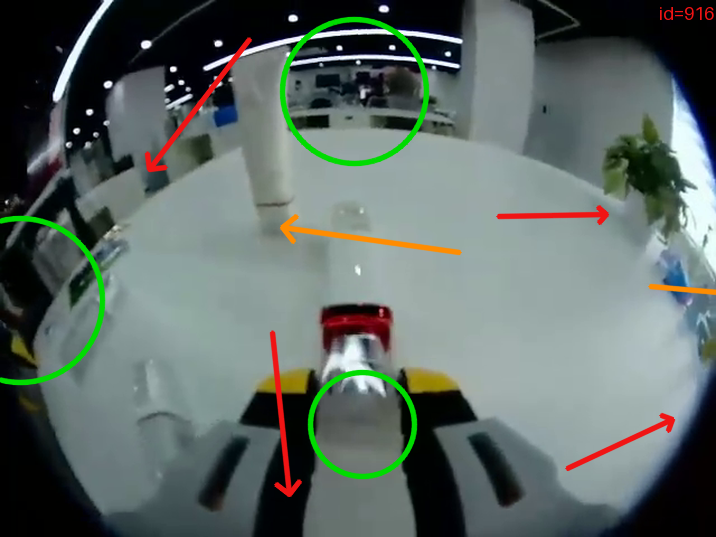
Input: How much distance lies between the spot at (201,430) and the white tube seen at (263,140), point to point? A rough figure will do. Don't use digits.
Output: Twenty-two centimetres
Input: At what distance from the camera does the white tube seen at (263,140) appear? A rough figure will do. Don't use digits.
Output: Seventeen centimetres
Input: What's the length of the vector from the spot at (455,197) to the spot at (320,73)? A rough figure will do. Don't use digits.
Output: Five hundred twenty-eight centimetres
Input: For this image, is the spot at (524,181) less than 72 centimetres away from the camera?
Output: Yep
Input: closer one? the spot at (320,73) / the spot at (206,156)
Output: The spot at (206,156)
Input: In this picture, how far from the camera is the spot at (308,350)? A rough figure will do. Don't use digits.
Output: Thirteen centimetres
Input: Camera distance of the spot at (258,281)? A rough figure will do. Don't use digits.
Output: Eighteen centimetres
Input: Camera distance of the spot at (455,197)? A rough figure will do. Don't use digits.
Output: Thirty-one centimetres
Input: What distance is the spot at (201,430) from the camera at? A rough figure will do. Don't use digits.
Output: Nine centimetres
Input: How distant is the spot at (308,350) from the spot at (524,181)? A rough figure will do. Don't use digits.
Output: Fifty-six centimetres
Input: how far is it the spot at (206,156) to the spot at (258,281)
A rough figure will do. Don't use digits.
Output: Three hundred eighty-two centimetres
